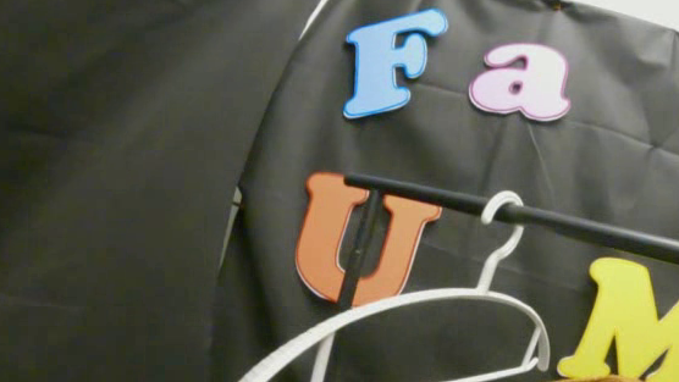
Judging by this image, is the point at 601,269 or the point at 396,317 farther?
the point at 396,317

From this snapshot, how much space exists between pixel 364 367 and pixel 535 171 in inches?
21.15

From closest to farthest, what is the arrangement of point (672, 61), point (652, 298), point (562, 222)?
point (562, 222) < point (652, 298) < point (672, 61)

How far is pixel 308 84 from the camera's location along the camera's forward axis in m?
0.910

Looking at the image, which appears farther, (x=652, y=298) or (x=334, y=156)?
(x=334, y=156)

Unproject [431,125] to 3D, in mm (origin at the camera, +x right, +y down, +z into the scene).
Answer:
(184, -158, 781)

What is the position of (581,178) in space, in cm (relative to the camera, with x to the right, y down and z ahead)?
(44.2, -3.7, 61.6)

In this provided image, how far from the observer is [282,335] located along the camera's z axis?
77.1cm

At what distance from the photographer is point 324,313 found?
2.449 feet

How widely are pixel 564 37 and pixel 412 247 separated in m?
0.647

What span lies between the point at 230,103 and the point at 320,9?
40.6 centimetres

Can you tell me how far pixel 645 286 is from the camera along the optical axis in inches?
19.01

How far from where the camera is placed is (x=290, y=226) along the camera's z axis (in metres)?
0.828

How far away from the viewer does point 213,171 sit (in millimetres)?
829

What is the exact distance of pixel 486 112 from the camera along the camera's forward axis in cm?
74.1

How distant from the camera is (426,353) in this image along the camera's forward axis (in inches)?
24.27

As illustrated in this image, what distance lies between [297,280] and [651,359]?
71.8 centimetres

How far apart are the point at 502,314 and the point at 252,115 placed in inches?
28.38

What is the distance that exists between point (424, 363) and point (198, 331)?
0.501 meters

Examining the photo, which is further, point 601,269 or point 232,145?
point 232,145

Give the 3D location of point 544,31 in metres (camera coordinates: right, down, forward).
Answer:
(0.432, -0.449, 0.749)

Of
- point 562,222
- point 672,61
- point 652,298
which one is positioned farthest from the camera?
point 672,61

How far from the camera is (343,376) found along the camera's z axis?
668 millimetres
